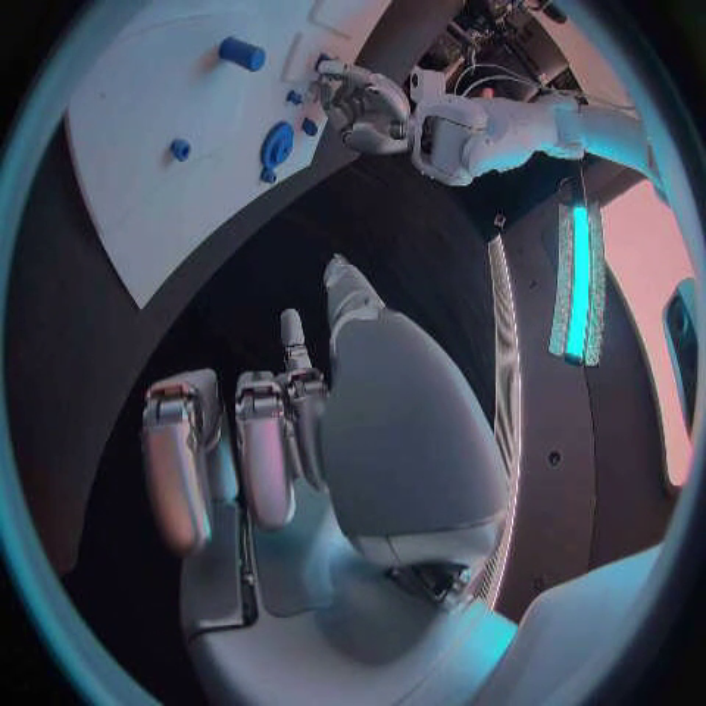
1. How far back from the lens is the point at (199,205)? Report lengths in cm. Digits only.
17.1
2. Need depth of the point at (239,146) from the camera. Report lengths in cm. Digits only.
16.5
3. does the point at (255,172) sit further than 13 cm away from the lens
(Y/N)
Y.
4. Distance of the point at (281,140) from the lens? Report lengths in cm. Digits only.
20.7
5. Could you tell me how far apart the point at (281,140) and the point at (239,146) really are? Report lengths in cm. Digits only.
6.8
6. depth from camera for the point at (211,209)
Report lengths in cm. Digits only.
19.6
